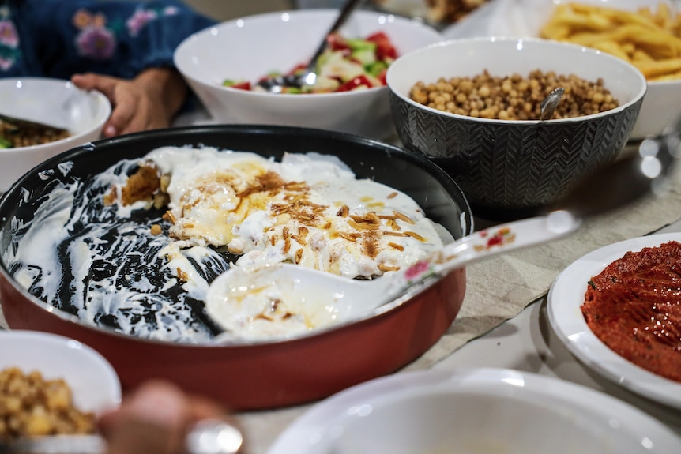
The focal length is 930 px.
camera depth of the spot at pixel column 595, row 129: 0.626 meters
farther of the white salad bowl seen at column 284, row 54 and the gray patterned bowl seen at column 513, row 144: the white salad bowl
the spot at pixel column 538, row 157 depth beyond the spot at pixel column 251, row 322: 0.094 meters
depth at the spot at pixel column 255, row 287: 0.558 meters
